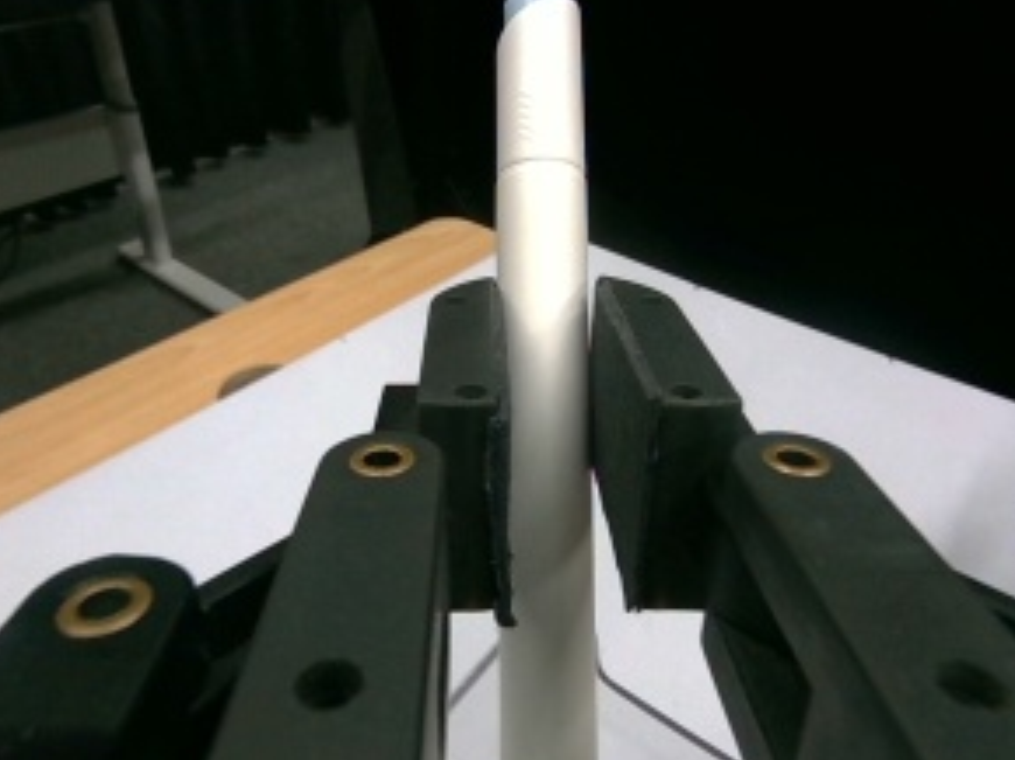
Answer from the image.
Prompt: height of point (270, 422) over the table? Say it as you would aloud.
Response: Zero centimetres.

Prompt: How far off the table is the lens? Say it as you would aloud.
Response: Twenty-five centimetres.

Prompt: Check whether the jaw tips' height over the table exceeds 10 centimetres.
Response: Yes.

